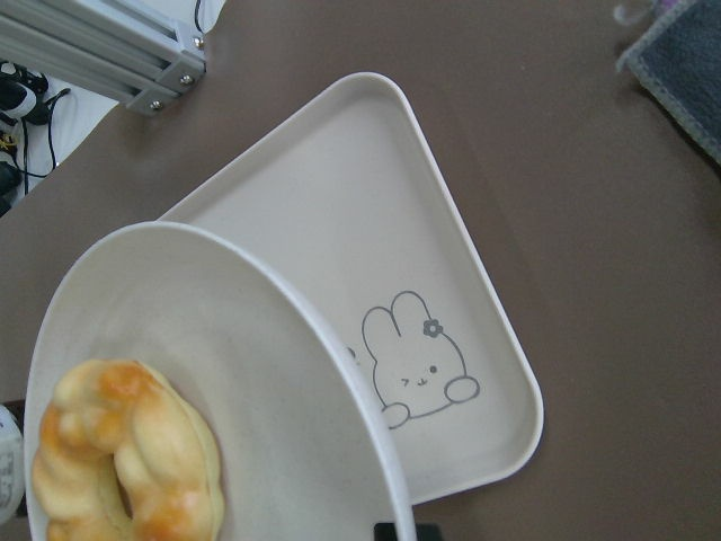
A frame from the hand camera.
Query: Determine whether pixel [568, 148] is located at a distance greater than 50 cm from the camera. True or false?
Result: false
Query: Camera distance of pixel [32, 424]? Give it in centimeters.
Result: 22.0 cm
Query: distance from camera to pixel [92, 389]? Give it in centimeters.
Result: 19.3 cm
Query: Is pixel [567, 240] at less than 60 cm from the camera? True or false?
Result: true
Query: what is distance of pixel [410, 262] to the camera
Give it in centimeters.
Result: 27.6 cm
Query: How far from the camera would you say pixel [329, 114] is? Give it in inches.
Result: 12.1 in
